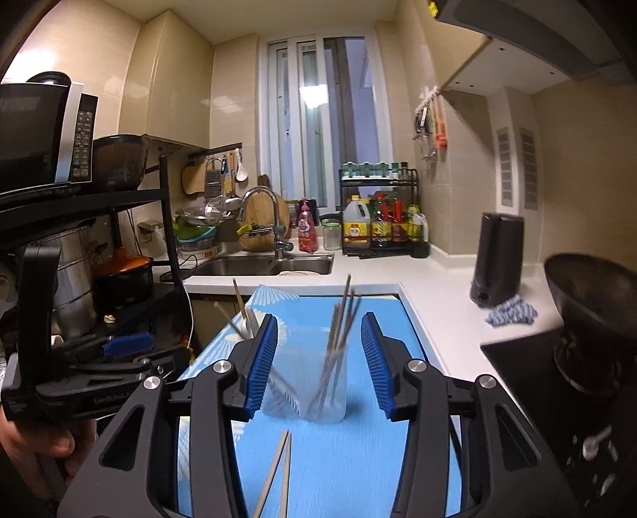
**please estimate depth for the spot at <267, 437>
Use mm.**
about 298 millimeters

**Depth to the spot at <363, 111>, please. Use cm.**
about 124 centimeters

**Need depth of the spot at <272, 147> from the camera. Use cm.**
about 137 centimeters

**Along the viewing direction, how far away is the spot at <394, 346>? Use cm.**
about 9 centimeters

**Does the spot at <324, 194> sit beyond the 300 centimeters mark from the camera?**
nope

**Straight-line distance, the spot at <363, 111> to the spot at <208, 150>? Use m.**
about 0.96 meters

